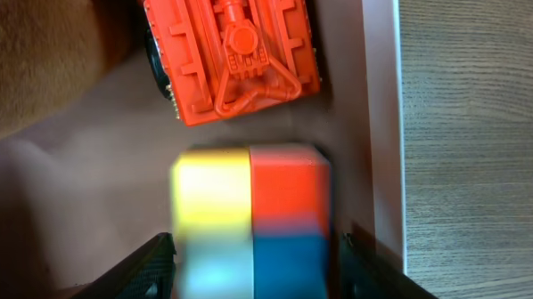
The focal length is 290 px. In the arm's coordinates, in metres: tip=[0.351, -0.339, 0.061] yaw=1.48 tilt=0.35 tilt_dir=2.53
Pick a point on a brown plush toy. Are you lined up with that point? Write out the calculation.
Brown plush toy: at (56, 29)
Spot straight below the gripper: (255, 247)
Error right in the image ≈ -0.057 m
Error up in the image ≈ 0.068 m
Image right, in the arm's axes = (cos(yaw), sin(yaw)) = (cos(1.48), sin(1.48)) = (0.091, 0.996)
Image up, in the arm's axes = (-sin(yaw), cos(yaw)) = (-0.996, 0.091)
Move = error right · image right + error up · image up = -0.057 · (0.091, 0.996) + 0.068 · (-0.996, 0.091) = (-0.073, -0.051) m
Goal = tip + move = (0.351, -0.339) + (-0.073, -0.051) = (0.278, -0.390) m
Distance to move = √((-0.073)² + (-0.051)²) = 0.089 m
Lined up (within 0.02 m)? 0.089 ≥ 0.02, so no
